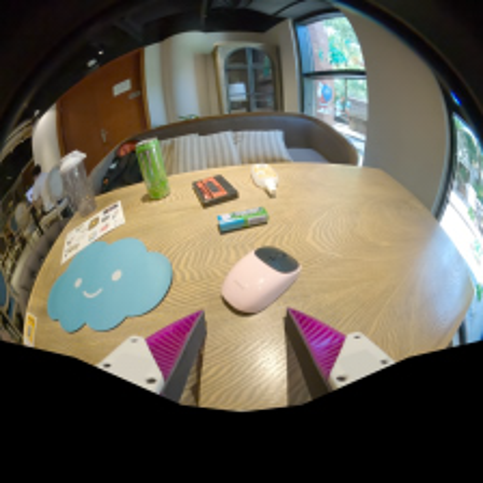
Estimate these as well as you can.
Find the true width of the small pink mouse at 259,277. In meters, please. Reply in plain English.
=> A grasp on the small pink mouse at 259,277 requires a jaw opening of about 0.057 m.
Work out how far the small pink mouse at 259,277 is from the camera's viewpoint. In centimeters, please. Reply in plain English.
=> In camera coordinates, the small pink mouse at 259,277 has a depth of 20.3 cm.
